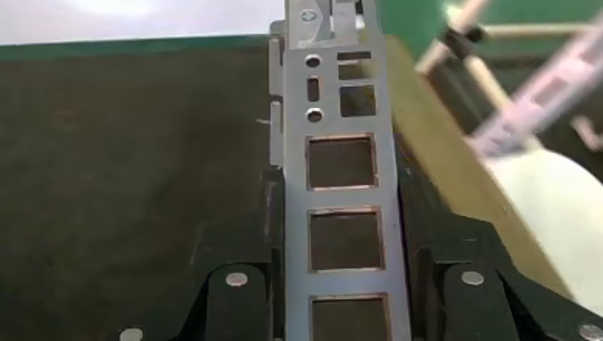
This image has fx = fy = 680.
The camera sees point x=258, y=133 at a depth of thirty-seven centimetres.
Point x=254, y=303 appears at a camera distance of twelve centimetres.
The distance between the camera and point x=201, y=283 comes out to twelve centimetres.
